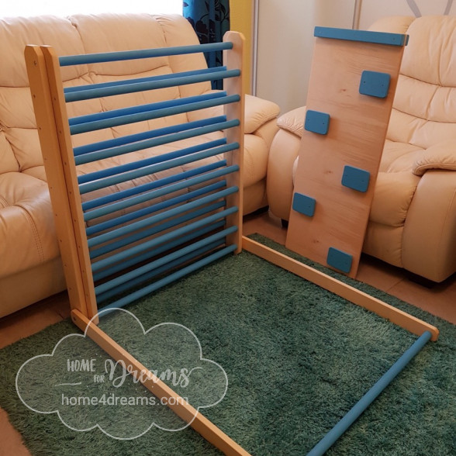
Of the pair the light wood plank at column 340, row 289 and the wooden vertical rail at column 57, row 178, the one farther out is the light wood plank.
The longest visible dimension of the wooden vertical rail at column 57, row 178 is 1.0 m.
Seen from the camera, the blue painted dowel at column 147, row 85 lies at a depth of 2.7 m.
